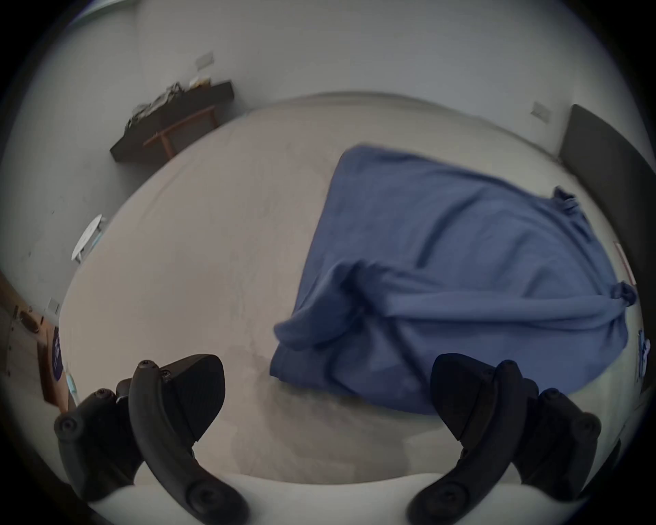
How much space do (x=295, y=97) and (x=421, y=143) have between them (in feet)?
3.39

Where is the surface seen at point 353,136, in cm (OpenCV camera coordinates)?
(5.2, -26.8, 35.2)

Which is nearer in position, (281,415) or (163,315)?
(281,415)

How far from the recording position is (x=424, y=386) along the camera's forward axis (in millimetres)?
90

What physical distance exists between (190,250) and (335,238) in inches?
6.57

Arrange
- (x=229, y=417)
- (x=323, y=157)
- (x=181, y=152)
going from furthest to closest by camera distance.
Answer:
(x=181, y=152) → (x=323, y=157) → (x=229, y=417)

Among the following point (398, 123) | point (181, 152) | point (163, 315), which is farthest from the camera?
point (181, 152)

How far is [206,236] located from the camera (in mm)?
200

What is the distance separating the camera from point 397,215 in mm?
194

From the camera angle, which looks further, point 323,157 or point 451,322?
point 323,157

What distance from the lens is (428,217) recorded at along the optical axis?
19.1 centimetres

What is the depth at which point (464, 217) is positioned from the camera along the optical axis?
0.19 meters

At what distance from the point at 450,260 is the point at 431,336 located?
0.08 meters

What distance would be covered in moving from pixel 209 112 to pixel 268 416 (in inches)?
46.54

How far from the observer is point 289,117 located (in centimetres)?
52.8

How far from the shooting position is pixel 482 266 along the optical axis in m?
0.15

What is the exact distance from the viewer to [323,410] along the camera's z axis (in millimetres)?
98

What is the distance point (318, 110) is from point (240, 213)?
599mm

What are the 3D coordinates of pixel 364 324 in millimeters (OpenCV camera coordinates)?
(24, 40, 121)

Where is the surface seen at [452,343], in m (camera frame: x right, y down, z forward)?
(0.081, 0.052, 0.102)

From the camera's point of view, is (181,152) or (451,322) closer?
(451,322)

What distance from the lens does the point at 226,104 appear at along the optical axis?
3.115 ft

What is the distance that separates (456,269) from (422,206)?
8.9 cm
